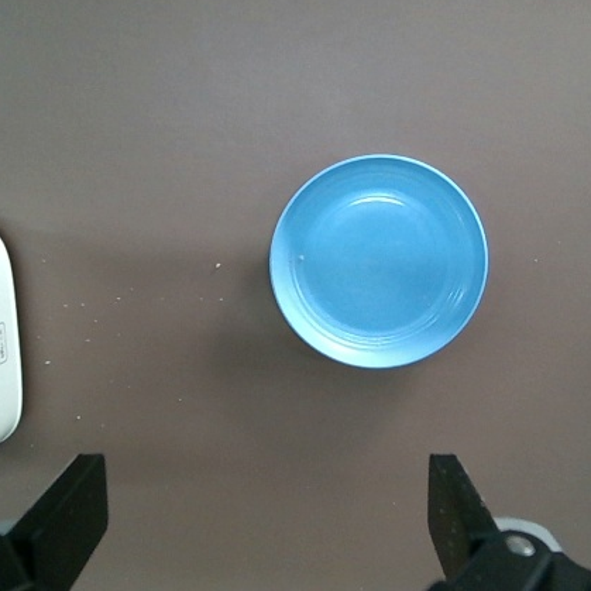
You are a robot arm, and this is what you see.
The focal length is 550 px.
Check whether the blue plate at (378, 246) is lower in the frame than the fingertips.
No.
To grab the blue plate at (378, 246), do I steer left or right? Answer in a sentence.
To reach the blue plate at (378, 246), the hand has to go right.
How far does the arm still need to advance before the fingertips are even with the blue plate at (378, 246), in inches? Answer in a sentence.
The forward offset of the blue plate at (378, 246) from the gripper's fingertips along the gripper's axis is 14.0 in.
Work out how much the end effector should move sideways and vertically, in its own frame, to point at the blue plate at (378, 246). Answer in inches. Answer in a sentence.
The sideways and vertical offset from the gripper's axis to the blue plate at (378, 246) is 3.2 in right and 1.7 in up.
